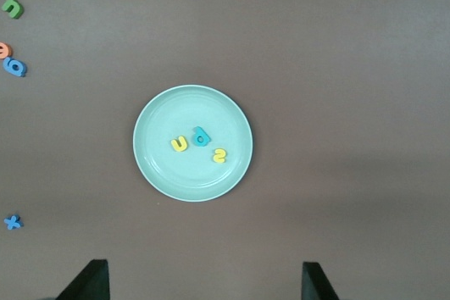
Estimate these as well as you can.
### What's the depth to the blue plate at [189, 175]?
The camera is 57.7 cm from the blue plate at [189, 175].

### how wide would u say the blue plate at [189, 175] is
It measures about 19.8 cm.

